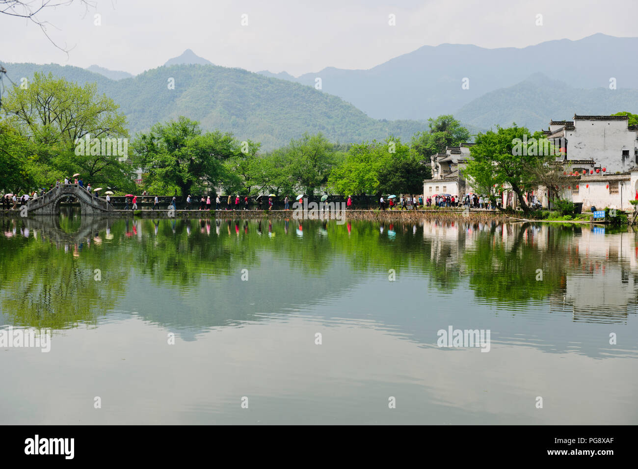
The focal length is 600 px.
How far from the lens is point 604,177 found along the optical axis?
1834 inches

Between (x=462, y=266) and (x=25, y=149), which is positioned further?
(x=25, y=149)

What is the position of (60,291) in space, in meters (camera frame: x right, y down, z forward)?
(-6.46, 1.43, 15.06)

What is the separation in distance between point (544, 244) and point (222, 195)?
162 feet

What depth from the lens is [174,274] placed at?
1873 cm

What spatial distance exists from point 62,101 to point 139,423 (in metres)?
72.7

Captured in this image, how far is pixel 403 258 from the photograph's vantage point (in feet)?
75.7

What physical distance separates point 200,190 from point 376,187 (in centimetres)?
2189

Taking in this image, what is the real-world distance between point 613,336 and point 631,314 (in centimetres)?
216

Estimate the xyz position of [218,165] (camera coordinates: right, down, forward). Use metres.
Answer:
(-12.61, -8.69, 75.50)

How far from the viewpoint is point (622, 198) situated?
147 ft

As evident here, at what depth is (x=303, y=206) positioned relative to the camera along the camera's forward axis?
251 ft

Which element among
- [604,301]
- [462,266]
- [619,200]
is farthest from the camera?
[619,200]

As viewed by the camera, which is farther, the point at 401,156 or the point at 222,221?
the point at 401,156

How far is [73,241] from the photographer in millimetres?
29984

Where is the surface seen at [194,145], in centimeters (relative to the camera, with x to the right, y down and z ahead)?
(-1503, -1072, 7262)

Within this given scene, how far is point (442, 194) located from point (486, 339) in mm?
64005

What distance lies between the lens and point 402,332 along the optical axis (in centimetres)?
1121

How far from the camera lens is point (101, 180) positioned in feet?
233

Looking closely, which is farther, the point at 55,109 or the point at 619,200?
the point at 55,109

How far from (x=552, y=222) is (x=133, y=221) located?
117 feet

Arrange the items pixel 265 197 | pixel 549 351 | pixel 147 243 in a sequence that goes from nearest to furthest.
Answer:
pixel 549 351 < pixel 147 243 < pixel 265 197

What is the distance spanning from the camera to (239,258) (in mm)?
23328
